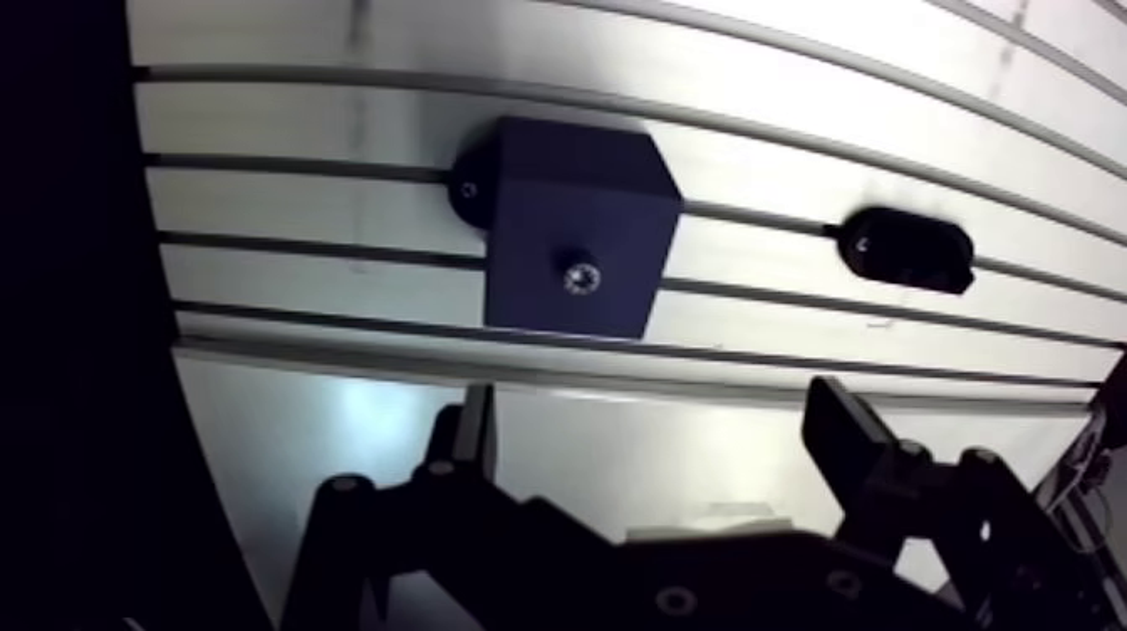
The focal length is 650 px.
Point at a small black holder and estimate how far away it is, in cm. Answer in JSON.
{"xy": [560, 185], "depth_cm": 24.8}
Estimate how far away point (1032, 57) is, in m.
0.269
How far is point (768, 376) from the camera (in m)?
0.414
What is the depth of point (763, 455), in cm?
44.9
